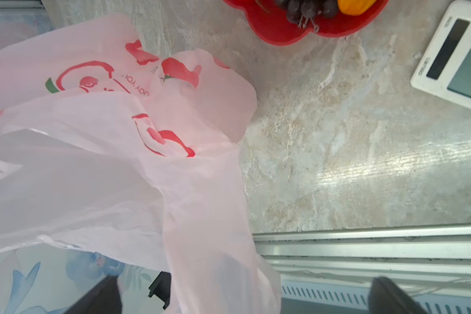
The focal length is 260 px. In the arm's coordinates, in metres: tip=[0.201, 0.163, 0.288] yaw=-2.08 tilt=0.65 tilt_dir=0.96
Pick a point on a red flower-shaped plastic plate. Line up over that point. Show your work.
Red flower-shaped plastic plate: at (275, 30)
Going straight down, the gripper lands at: (390, 105)
Offset right in the image: about -0.128 m
Offset up in the image: about 0.073 m
Image right, in the arm's axes = (cos(yaw), sin(yaw)) = (cos(-2.08), sin(-2.08)) = (-0.487, -0.873)
Image up, in the arm's axes = (-sin(yaw), cos(yaw)) = (0.873, -0.487)
Move = offset right * image right + offset up * image up = -0.128 * (-0.487, -0.873) + 0.073 * (0.873, -0.487) = (0.126, 0.076) m
Goal = tip + move = (0.201, 0.163) + (0.126, 0.076) = (0.327, 0.239) m
Distance to move = sqrt(0.126^2 + 0.076^2) = 0.147 m
Lined up already (within 0.02 m)? 0.147 >= 0.02, so no
